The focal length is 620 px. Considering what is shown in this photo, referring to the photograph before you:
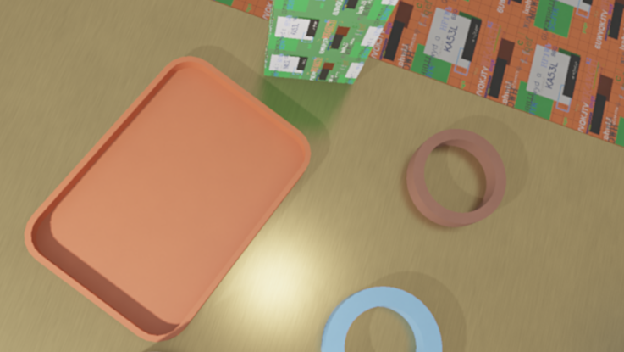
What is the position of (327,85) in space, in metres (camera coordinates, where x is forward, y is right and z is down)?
(0.652, 0.016, -0.095)

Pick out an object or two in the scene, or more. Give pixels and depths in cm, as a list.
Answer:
- box (328, 15): 51.2 cm
- tray (168, 198): 60.2 cm

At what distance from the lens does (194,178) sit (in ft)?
1.999

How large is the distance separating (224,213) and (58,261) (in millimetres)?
155

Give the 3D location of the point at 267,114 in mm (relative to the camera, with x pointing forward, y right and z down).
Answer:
(618, -43, -61)

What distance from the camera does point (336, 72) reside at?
2.059ft

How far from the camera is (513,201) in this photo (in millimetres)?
651

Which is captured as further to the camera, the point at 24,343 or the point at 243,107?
the point at 243,107

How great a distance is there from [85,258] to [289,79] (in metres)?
0.264

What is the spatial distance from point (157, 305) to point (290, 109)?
231 millimetres

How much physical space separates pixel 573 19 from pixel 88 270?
165.3 centimetres

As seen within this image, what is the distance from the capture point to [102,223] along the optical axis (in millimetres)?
589

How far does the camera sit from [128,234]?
0.590 m

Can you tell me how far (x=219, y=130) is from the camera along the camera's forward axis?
0.623 m

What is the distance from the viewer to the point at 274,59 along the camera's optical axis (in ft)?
1.983

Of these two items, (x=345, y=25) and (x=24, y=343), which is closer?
(x=345, y=25)

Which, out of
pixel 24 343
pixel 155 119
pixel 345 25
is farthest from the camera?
pixel 155 119

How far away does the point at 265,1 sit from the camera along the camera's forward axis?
1683mm
